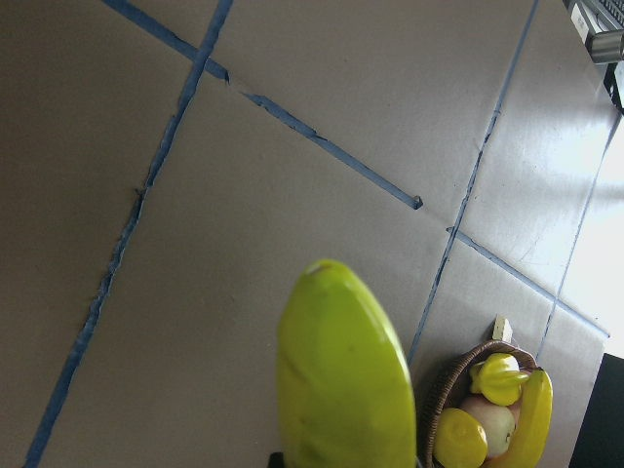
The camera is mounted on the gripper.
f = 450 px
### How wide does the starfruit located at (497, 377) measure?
7.6 centimetres.

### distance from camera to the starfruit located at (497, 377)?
62.6 centimetres.

